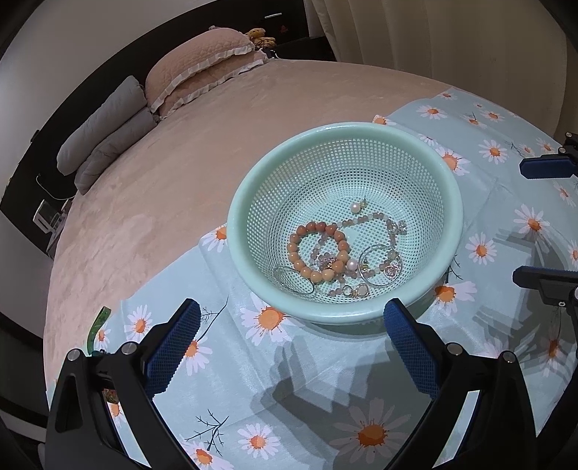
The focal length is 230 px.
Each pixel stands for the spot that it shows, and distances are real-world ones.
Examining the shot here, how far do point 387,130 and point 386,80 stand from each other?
1.485 ft

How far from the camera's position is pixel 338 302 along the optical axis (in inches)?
7.98

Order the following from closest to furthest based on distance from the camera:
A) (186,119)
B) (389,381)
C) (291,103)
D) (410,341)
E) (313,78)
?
(410,341) → (389,381) → (291,103) → (313,78) → (186,119)

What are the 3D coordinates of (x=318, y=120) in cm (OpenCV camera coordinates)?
(5.6, -22.1, 40.0)

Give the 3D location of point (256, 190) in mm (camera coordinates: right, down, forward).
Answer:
(-33, -44, 223)

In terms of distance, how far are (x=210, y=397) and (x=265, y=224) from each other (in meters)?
0.191

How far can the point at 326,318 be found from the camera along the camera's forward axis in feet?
0.431

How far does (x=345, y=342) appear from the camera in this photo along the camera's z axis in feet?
0.593

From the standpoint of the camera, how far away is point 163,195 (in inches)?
16.45

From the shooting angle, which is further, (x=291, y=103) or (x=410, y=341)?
(x=291, y=103)

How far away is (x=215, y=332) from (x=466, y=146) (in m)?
0.420

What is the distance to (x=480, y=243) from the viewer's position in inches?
7.10

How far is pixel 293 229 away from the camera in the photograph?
255mm

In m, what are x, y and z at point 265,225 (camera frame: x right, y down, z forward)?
(-0.024, -0.009, 0.227)

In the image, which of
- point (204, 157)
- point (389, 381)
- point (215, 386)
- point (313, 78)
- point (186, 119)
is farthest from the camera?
point (186, 119)

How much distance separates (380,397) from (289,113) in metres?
0.516

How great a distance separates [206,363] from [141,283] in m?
0.174

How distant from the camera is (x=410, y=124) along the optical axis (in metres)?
0.308

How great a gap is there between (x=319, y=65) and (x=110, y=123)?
1.010 m

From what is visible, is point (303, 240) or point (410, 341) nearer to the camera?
point (410, 341)

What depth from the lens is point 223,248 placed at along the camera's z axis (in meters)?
0.282

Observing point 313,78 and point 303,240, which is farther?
point 313,78

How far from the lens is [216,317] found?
231mm
